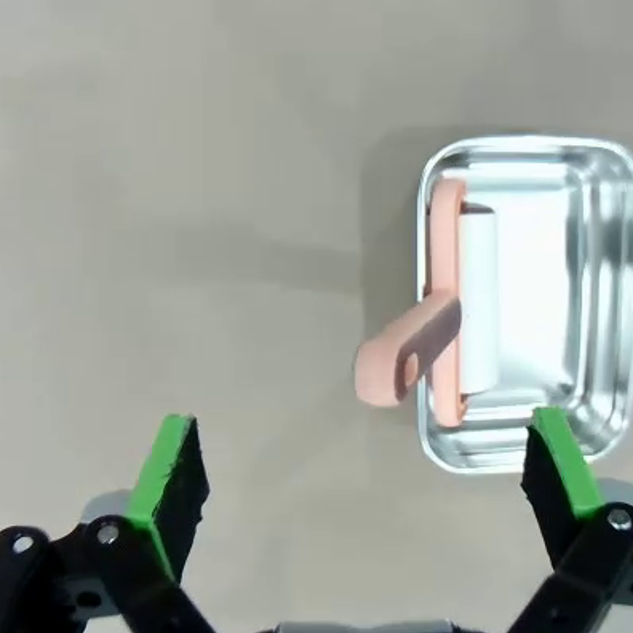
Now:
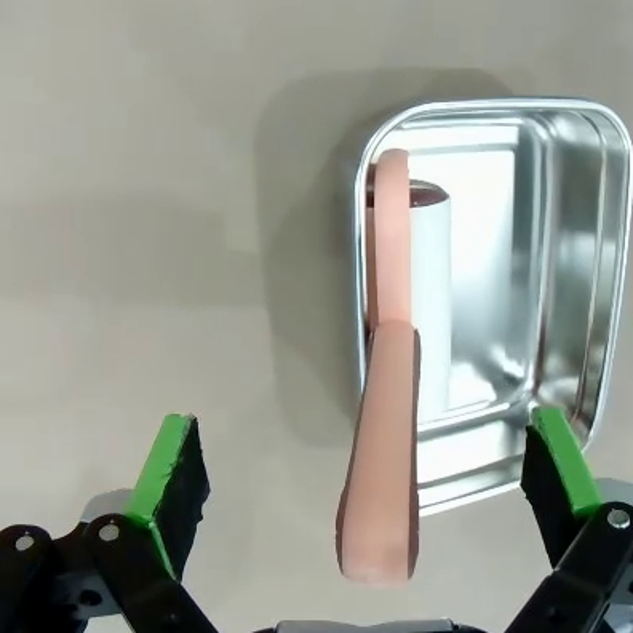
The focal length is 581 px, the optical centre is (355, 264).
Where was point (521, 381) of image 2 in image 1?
[572, 389]
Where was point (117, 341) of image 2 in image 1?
[248, 310]
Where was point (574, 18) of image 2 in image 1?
[612, 89]
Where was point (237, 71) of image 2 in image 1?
[352, 122]
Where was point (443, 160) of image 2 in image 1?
[504, 195]
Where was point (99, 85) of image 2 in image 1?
[256, 125]
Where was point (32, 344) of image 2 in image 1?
[185, 305]
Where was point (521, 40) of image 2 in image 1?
[567, 106]
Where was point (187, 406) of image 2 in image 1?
[294, 370]
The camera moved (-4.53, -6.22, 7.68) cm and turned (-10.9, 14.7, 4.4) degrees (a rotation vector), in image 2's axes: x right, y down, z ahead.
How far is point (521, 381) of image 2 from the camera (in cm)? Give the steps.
Match in image 1: (572, 389)
Lens distortion: too large to triangulate
Depth by eye ≈ 31.7 cm
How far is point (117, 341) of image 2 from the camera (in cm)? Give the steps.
Match in image 1: (248, 310)
Lens distortion: too large to triangulate
Depth by eye ≈ 24.4 cm
